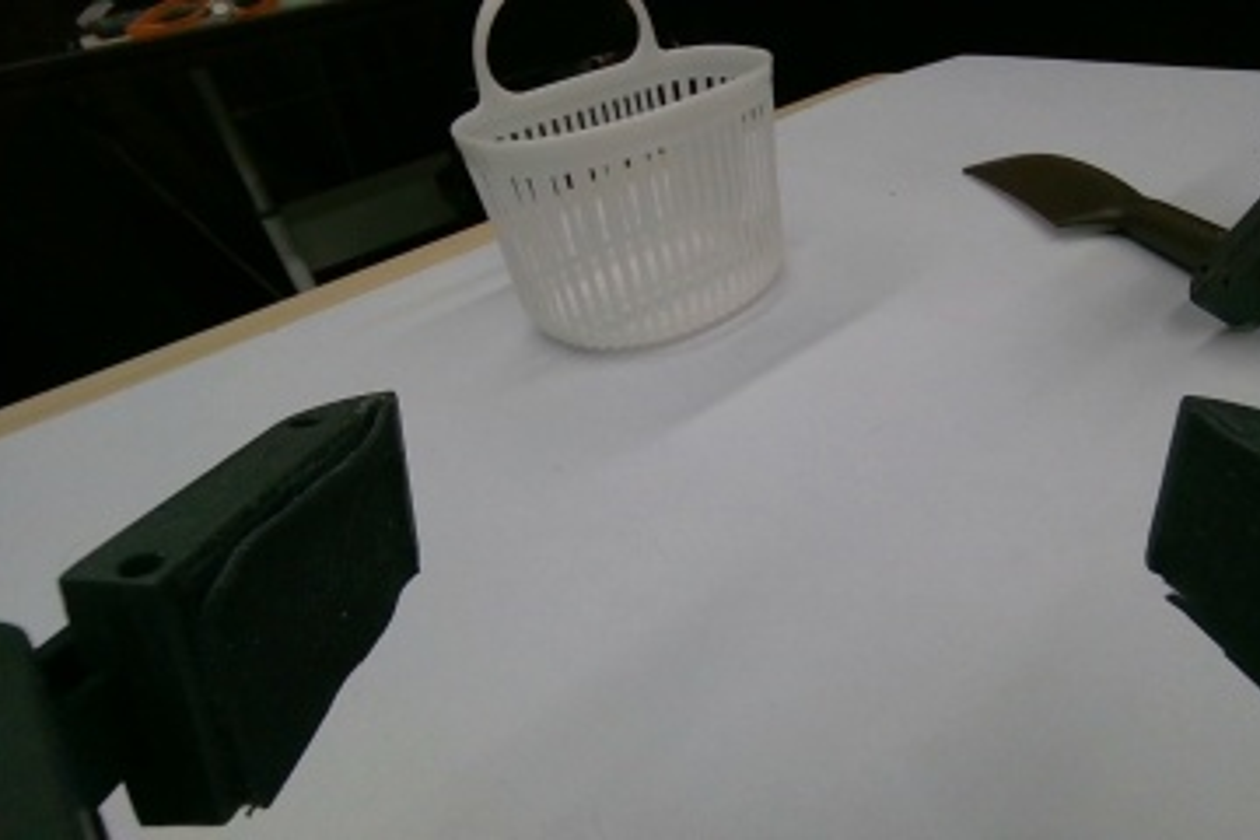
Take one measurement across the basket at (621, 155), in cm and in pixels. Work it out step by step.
True size: about 12.2 cm
Edge pixels: (474, 175), (775, 175)
Size in pixels = 775 - 474 = 301 px
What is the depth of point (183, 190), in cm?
148.1
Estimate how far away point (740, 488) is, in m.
0.247
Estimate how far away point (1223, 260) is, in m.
0.269
